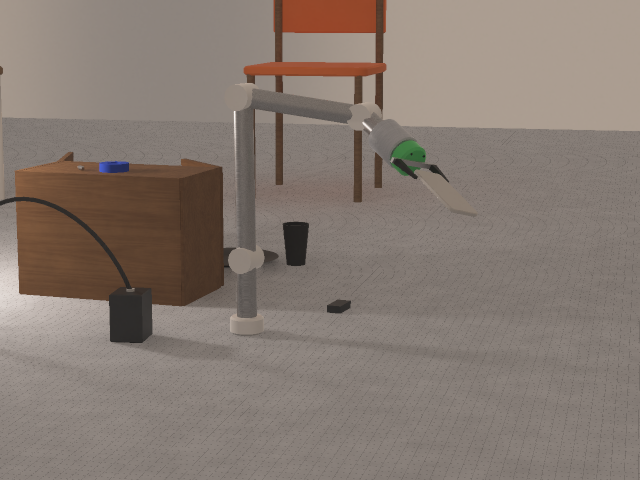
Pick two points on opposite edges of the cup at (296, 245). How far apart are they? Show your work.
True size ≈ 11.4 cm
Opposite edges: (296, 222), (296, 265)
Apparent size = 265 - 222 = 43 px
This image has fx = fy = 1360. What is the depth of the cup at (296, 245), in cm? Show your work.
Depth = focal length * true size / apparent size = 1360 * 11.4 / 43 = 360.6 cm
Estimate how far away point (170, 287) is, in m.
3.073
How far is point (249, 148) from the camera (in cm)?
275.0
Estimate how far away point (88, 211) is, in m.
3.107
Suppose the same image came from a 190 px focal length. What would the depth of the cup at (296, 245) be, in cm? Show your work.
Depth = focal length * true size / apparent size = 190 * 11.4 / 43 = 50.4 cm
